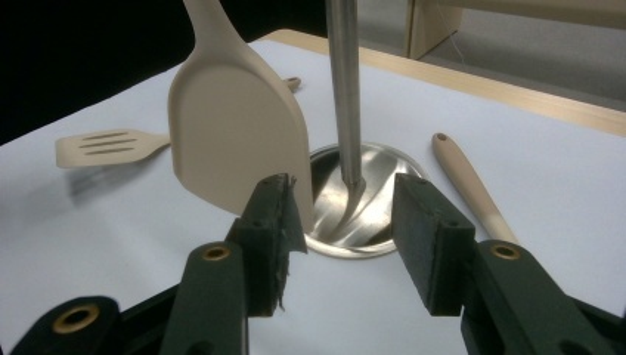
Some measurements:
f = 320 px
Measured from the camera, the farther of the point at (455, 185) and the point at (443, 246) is the point at (455, 185).
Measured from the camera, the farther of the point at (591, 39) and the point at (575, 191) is the point at (591, 39).
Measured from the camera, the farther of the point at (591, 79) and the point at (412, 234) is the point at (591, 79).
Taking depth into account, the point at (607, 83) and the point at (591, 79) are 6.2 cm apart.
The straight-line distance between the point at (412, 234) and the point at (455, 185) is 23.5 cm.
